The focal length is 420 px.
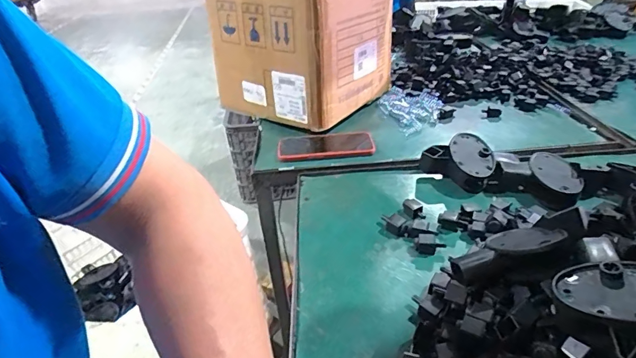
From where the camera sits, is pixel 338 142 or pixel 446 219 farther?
pixel 338 142

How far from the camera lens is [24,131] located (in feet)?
0.712

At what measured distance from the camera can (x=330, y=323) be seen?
1.375 ft

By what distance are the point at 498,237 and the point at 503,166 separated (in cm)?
16.2

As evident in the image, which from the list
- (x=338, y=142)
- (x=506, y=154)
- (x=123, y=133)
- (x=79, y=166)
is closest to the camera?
(x=79, y=166)

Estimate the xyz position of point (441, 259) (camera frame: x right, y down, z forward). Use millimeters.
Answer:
(146, 94, 482)

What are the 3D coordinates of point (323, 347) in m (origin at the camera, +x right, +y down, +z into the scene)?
(0.006, 0.160, 0.398)

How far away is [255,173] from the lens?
67.4 centimetres

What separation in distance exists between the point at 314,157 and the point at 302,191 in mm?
99

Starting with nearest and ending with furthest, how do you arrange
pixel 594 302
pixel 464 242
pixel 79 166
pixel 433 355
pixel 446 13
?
pixel 79 166
pixel 594 302
pixel 433 355
pixel 464 242
pixel 446 13

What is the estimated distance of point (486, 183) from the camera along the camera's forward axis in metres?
0.599

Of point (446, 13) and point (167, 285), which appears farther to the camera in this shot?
point (446, 13)

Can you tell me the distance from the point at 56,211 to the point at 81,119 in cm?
5.3

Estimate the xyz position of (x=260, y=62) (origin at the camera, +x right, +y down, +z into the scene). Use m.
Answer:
(-0.103, -0.210, 0.763)

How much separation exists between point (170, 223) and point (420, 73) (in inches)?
31.92

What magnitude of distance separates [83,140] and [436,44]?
1.043m

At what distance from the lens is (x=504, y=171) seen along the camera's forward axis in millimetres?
570

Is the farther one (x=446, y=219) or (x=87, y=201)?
(x=446, y=219)

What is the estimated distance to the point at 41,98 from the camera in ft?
0.716

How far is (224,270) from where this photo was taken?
0.259 metres

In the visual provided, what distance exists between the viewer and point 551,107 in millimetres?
765

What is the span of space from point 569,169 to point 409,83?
0.441 m

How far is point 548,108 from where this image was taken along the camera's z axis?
30.17 inches
